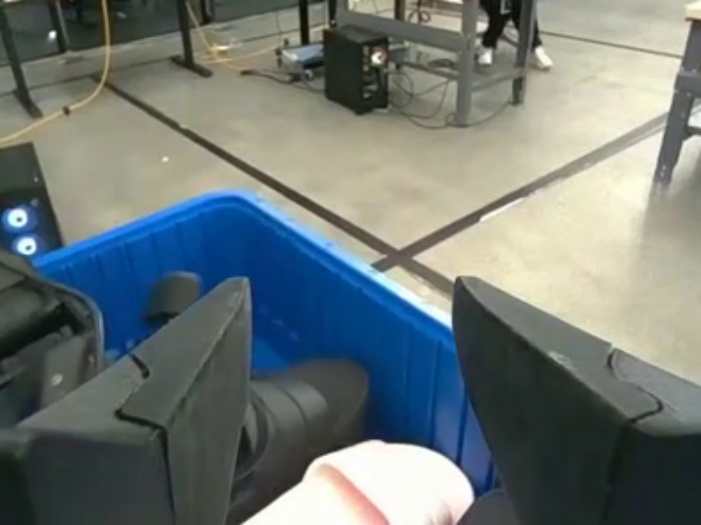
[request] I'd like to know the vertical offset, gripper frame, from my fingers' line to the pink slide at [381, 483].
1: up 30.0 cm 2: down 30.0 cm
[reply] 2
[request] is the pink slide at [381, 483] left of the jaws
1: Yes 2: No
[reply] 2
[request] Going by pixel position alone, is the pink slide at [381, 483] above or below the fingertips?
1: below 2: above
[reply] 1
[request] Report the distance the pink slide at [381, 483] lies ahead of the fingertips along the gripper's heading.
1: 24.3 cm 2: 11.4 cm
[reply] 1
